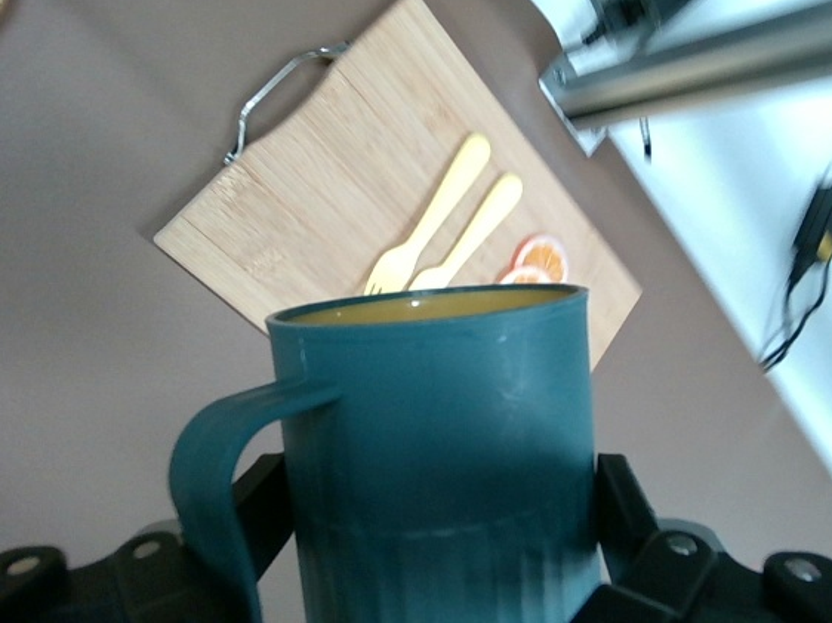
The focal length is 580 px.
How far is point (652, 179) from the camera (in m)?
0.569
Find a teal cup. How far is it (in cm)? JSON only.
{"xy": [433, 412], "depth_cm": 10.6}
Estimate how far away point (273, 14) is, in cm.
35.9
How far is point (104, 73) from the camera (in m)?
0.313
